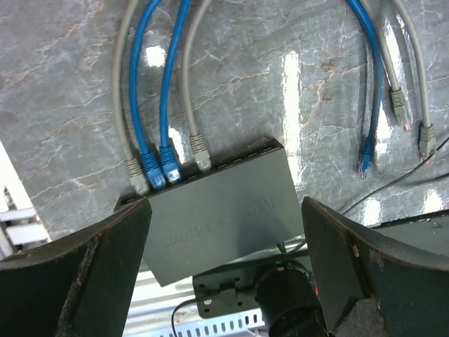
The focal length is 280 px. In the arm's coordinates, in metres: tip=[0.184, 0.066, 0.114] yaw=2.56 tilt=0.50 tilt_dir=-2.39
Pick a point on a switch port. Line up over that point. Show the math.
Switch port: pixel (226, 163)
Where the gripper would land: (211, 143)
Offset right in the picture ≈ 0.012 m
Offset up in the picture ≈ -0.018 m
Picture right, in the arm's axes = (cos(yaw), sin(yaw)) = (cos(2.56), sin(2.56)) = (-0.836, 0.549)
Picture up, in the arm's axes = (-sin(yaw), cos(yaw)) = (-0.549, -0.836)
Move = offset right × picture right + offset up × picture up = 0.012 × (-0.836, 0.549) + (-0.018) × (-0.549, -0.836) = (0.000, 0.022) m
Target = tip + move = (0.184, 0.066) + (0.000, 0.022) = (0.184, 0.088) m
Distance to move = √(0.000² + 0.022²) = 0.022 m
Lined up already (within 0.02 m)? 0.022 ≥ 0.02, so no
